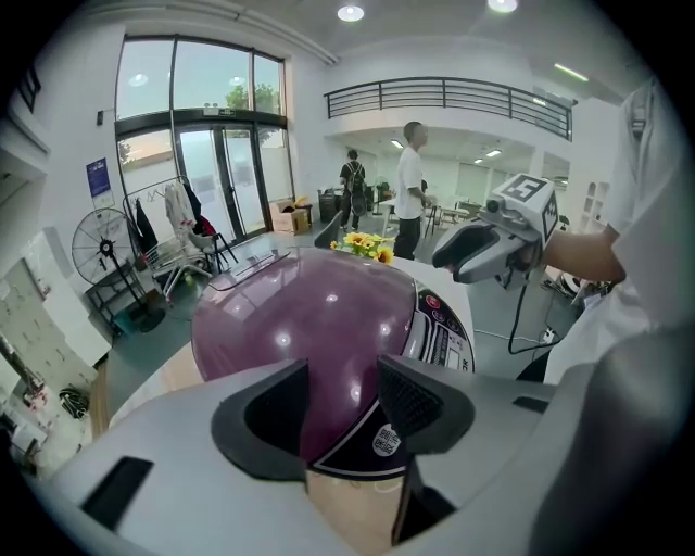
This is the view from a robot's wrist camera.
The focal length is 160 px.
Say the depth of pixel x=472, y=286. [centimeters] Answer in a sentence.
Along the camera's viewing axis, pixel x=472, y=286 is 175.7 centimeters out.
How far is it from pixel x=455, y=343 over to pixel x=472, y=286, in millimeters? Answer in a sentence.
Measured point to point, pixel x=455, y=343 and pixel x=472, y=286 are 2227 millimeters apart.
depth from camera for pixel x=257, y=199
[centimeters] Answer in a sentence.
From the lens, pixel x=257, y=199 is about 321.0 centimeters away.
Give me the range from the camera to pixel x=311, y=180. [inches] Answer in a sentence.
In this image, the depth of pixel x=311, y=180 is roughly 157.4 inches.
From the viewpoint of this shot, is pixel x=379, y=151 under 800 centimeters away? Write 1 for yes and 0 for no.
1
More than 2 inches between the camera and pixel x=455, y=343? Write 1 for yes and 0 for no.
1
